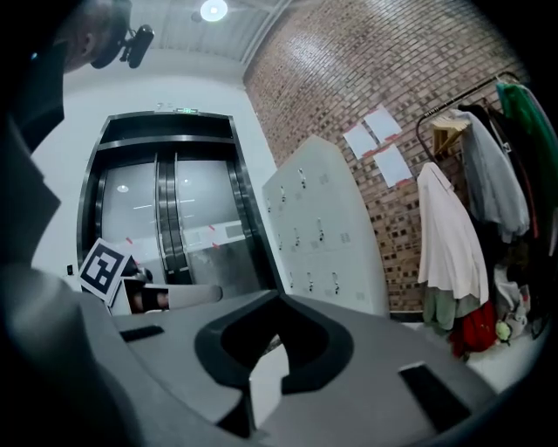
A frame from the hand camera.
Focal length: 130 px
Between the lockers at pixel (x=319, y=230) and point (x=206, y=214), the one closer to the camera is the lockers at pixel (x=319, y=230).
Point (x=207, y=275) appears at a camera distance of 4.0 feet.
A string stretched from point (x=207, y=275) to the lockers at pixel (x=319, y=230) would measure 3.9 feet.
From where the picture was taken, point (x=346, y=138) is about 3.5 feet away.
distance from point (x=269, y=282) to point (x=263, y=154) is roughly 6.0 feet
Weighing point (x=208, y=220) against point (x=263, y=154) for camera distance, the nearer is point (x=208, y=220).
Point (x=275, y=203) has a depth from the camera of 4.7 feet.
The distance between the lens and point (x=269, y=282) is 4.8 feet.
